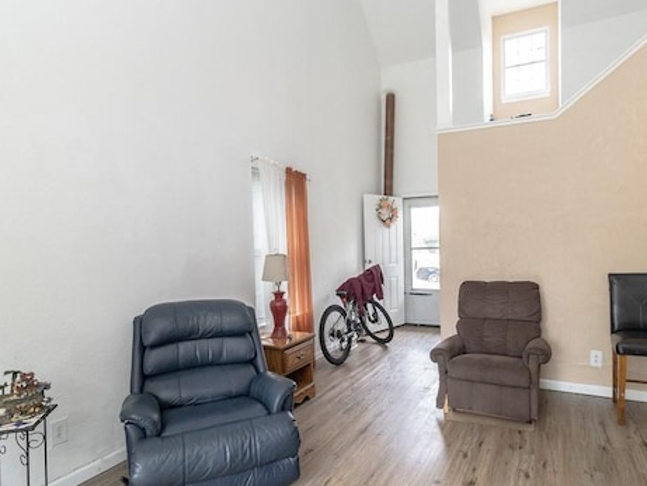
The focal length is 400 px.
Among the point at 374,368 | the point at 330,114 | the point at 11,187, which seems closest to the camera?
the point at 11,187

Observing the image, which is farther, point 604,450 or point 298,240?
point 298,240

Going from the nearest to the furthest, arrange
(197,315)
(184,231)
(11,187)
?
(11,187)
(197,315)
(184,231)

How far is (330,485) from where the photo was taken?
7.42ft

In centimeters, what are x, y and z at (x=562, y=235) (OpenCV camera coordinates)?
(212, -7, 343)

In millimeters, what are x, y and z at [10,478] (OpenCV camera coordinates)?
(-1618, 1224, 2157)

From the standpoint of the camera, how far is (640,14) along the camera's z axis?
203 inches

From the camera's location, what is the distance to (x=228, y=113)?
3.66 metres

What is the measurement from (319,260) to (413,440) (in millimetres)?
2602

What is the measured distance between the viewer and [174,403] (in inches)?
96.6

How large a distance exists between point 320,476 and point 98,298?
1.75 meters

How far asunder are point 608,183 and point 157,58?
3706 mm

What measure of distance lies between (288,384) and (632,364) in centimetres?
289

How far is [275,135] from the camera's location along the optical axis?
4245 millimetres

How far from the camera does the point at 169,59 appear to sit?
10.3 feet

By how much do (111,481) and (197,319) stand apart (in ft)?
3.47

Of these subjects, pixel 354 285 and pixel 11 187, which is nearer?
pixel 11 187

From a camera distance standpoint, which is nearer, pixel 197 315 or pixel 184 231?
pixel 197 315

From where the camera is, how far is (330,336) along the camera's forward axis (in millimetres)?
4930

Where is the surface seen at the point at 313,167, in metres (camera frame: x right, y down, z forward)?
(-0.10, -0.90, 4.90)

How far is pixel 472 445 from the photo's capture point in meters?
2.61

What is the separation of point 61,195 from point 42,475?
157 cm

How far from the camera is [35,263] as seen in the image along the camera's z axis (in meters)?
2.31
